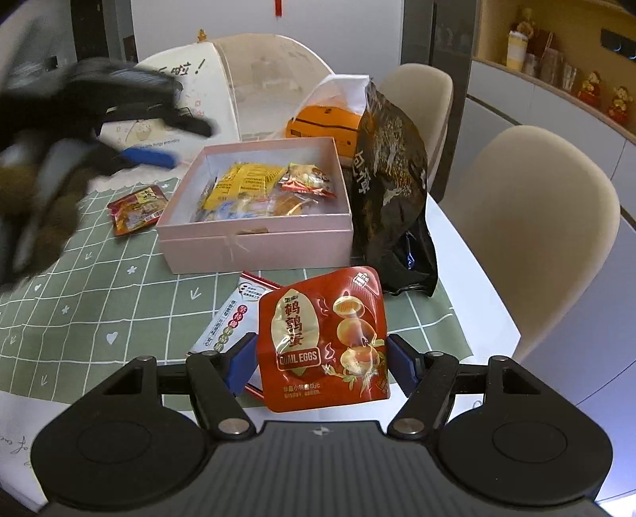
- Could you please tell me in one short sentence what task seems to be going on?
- A gripper seems to be picking up or placing packaged snacks on a table.
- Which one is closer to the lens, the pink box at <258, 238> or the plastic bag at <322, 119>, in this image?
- The pink box
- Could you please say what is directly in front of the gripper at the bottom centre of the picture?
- A red snack packet
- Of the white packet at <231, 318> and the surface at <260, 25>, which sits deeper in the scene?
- The surface at <260, 25>
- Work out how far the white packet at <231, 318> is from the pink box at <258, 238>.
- ~3.2 inches
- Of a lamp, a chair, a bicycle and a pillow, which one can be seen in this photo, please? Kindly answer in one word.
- Chair
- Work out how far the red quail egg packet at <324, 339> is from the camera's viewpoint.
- ~5.0 inches
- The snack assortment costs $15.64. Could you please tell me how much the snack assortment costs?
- $15.64
